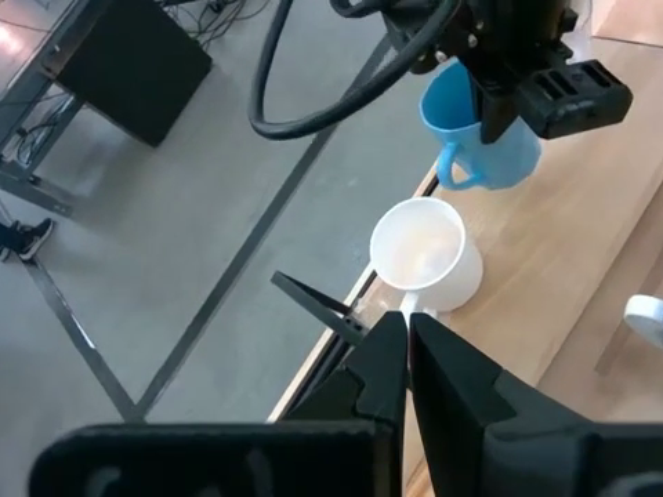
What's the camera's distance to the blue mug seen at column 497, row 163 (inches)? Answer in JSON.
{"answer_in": 15.1}
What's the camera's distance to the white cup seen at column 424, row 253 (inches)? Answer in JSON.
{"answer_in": 15.0}
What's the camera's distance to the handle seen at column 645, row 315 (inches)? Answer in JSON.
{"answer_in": 12.6}
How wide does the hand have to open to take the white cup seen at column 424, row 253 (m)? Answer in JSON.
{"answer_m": 0.081}
